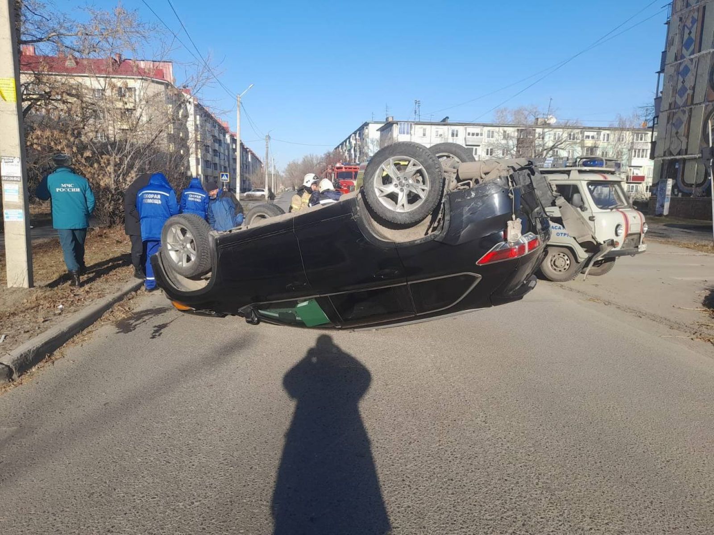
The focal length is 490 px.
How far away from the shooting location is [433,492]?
2797 mm

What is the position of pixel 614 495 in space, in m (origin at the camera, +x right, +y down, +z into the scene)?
(1.47, 1.31, 2.80)

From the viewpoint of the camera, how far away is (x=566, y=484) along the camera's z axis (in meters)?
2.89

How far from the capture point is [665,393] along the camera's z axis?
4.28m

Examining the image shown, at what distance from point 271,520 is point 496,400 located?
2.20m

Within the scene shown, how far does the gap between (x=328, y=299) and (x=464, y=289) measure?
49.4 inches

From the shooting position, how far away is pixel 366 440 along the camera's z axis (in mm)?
3367

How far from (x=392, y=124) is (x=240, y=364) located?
76181 mm

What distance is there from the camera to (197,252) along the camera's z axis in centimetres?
505

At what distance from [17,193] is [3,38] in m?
2.05

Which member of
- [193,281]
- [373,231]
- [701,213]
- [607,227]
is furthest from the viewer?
[701,213]

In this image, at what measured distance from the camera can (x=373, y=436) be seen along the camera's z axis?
3.42 meters

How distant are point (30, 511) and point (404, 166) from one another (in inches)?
134

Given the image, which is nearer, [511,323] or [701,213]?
[511,323]

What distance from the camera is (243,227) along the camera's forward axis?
501 centimetres

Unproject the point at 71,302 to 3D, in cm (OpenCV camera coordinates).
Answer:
(-387, 47, 663)

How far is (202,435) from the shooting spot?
3418mm

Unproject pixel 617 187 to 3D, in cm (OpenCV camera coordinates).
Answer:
(506, -156, 952)

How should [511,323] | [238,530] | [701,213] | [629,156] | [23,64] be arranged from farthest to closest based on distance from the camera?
[629,156]
[701,213]
[23,64]
[511,323]
[238,530]

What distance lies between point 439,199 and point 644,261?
11110 millimetres

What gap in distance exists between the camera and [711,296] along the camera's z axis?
26.8ft

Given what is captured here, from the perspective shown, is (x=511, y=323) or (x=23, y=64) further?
(x=23, y=64)

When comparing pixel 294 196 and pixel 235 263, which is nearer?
pixel 235 263
